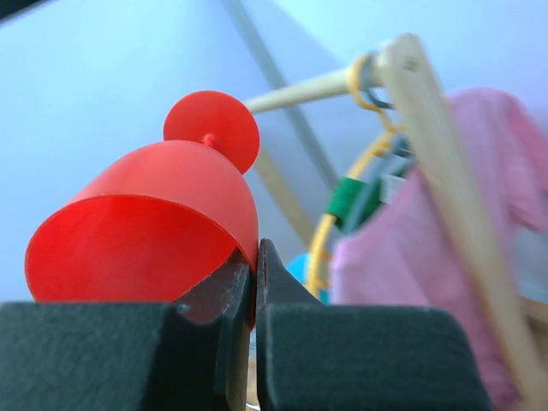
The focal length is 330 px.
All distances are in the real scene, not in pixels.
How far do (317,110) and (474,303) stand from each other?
60.0 centimetres

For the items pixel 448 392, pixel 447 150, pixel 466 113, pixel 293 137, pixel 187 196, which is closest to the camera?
pixel 448 392

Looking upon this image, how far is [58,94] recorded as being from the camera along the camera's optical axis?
691 mm

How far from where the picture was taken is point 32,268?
115 millimetres

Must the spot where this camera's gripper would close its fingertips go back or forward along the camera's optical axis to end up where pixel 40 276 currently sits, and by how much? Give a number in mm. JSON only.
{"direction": "back", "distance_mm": 31}

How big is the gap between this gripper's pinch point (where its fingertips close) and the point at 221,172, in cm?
3.8

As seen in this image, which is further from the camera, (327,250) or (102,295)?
(327,250)

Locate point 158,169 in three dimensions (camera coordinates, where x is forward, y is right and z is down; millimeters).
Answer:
(118, -40, -12)

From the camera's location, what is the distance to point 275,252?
0.13 m

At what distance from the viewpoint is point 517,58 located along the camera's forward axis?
432 millimetres

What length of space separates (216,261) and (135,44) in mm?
743

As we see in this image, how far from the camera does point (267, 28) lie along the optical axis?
80.4 centimetres

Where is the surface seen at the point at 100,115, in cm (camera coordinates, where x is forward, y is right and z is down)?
(72.9, -37.7, -19.4)

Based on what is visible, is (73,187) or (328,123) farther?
(328,123)

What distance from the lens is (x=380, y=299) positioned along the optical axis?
339mm

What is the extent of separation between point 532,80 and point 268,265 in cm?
50.8

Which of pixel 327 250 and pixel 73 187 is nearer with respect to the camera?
pixel 327 250

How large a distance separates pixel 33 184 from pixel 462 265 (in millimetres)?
794

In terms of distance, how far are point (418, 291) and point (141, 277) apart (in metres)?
0.30

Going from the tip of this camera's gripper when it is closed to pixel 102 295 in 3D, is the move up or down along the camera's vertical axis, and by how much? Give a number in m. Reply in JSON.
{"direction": "down", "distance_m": 0.020}

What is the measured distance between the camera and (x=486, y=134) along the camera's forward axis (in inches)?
14.14

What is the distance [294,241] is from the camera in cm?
98.5

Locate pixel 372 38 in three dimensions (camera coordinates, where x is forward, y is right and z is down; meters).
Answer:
(0.593, 0.180, -0.296)

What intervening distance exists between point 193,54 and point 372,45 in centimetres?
42.2

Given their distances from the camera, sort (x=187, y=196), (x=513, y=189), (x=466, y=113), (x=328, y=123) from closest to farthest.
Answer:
(x=187, y=196)
(x=466, y=113)
(x=513, y=189)
(x=328, y=123)

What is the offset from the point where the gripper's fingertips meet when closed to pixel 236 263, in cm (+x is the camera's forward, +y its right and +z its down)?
(-3.8, -0.5, 0.0)

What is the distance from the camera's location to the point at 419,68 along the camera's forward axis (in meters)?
0.29
